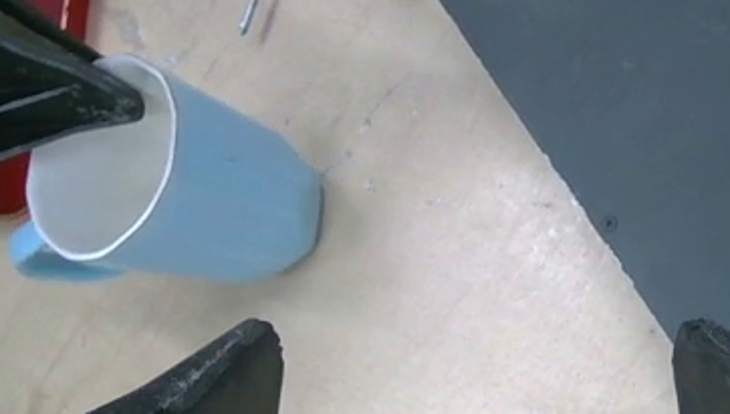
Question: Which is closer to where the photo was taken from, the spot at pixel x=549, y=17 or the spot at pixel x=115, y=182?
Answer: The spot at pixel x=549, y=17

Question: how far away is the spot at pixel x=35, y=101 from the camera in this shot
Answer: 36.1cm

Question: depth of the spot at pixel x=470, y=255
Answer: 39.2cm

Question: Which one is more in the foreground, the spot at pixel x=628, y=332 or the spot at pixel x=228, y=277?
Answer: The spot at pixel x=628, y=332

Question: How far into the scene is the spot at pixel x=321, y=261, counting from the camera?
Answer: 43.5cm

